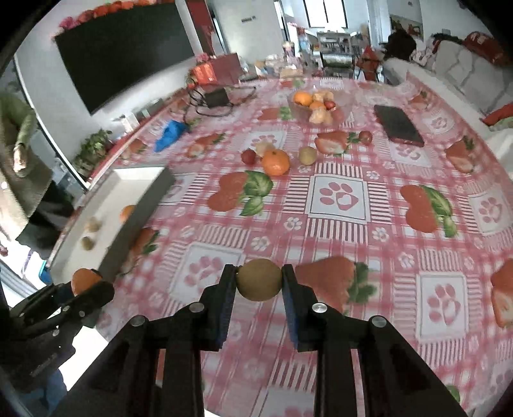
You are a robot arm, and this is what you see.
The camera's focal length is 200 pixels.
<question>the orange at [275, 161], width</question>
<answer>around 36 mm</answer>
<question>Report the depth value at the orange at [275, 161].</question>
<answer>around 245 mm</answer>
